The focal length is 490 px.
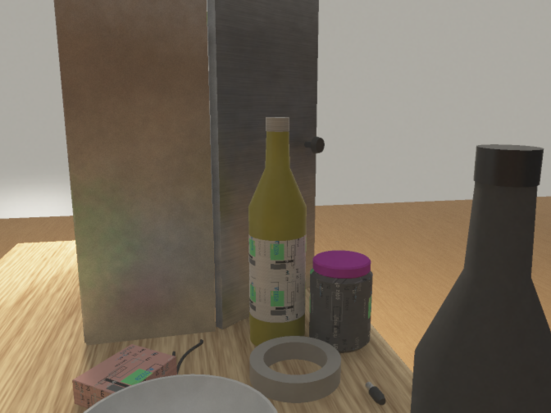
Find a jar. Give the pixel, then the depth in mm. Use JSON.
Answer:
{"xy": [341, 299], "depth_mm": 616}

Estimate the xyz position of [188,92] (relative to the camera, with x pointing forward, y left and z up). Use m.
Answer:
(0.626, 0.110, 0.145)

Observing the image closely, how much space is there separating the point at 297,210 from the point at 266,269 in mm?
85

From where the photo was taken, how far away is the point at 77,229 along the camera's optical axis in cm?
63.1

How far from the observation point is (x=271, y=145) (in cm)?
61.3

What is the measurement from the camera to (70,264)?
0.991 meters

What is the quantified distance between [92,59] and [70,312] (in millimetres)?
393

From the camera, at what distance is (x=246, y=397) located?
1.560 ft

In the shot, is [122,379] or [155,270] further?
[155,270]

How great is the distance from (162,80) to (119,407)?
377 millimetres

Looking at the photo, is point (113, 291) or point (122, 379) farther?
point (113, 291)

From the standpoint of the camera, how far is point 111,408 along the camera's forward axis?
463mm

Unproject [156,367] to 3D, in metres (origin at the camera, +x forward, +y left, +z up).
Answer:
(0.553, 0.133, -0.180)

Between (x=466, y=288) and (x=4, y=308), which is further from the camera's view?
(x=4, y=308)

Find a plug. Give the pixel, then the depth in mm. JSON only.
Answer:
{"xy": [375, 393], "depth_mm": 529}

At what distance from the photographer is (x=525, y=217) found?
8.87 inches

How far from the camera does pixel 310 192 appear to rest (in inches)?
32.33

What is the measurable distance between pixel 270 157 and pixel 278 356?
250 mm

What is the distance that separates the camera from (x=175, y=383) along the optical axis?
496 mm

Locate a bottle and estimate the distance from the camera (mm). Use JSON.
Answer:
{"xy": [277, 244], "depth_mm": 614}
